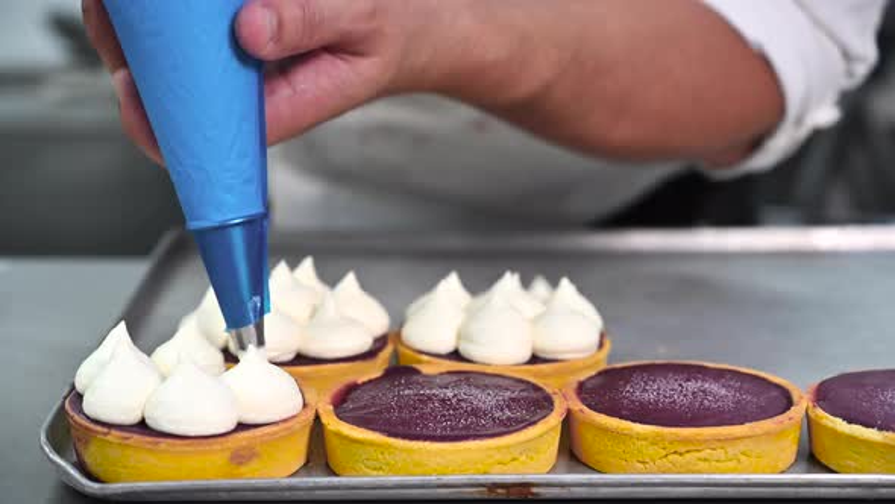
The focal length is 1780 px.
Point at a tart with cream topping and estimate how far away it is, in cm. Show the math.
Location: (184, 415)
Edges: (65, 406), (311, 424)
Size in pixels = sqrt((311 - 65)^2 + (424 - 406)^2) = 247 px
Physical size: about 8.0 cm
Distance from the camera = focal length * physical size / size in pixels = 1780 * 8.0 / 247 = 57.7 cm
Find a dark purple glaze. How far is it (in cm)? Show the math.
Location: (443, 404)
Edges: (334, 404), (552, 406)
Size in pixels = sqrt((552 - 334)^2 + (406 - 404)^2) = 218 px
Physical size: about 7.4 cm
Distance from the camera = focal length * physical size / size in pixels = 1780 * 7.4 / 218 = 60.4 cm
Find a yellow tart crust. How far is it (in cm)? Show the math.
Location: (193, 451)
Edges: (78, 454), (305, 448)
Size in pixels = sqrt((305 - 78)^2 + (454 - 448)^2) = 227 px
Physical size: about 7.3 cm
Distance from the camera = focal length * physical size / size in pixels = 1780 * 7.3 / 227 = 57.2 cm
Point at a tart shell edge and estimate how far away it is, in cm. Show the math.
Location: (442, 454)
Edges: (326, 445), (557, 445)
Size in pixels = 557 - 326 = 231 px
Physical size: about 7.5 cm
Distance from the camera = focal length * physical size / size in pixels = 1780 * 7.5 / 231 = 57.8 cm
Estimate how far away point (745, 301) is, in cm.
78.4
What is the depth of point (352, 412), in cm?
60.5
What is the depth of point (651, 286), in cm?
80.8
